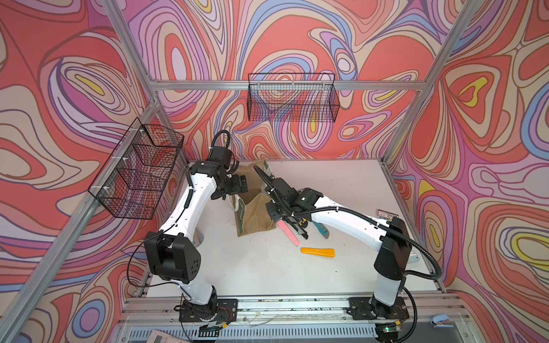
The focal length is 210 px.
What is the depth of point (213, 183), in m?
0.564
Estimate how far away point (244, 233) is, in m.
0.908
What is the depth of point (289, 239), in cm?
92.7
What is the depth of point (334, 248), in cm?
89.7
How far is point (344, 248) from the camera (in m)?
0.905
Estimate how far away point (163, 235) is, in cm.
45.3
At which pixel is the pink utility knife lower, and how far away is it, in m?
(282, 225), 0.959 m
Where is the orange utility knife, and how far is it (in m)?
(321, 252), 0.874 m
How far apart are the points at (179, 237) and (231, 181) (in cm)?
31.4
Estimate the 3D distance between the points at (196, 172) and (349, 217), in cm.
41.2
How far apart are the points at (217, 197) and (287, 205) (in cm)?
28.5
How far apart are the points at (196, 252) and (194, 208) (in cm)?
10.2
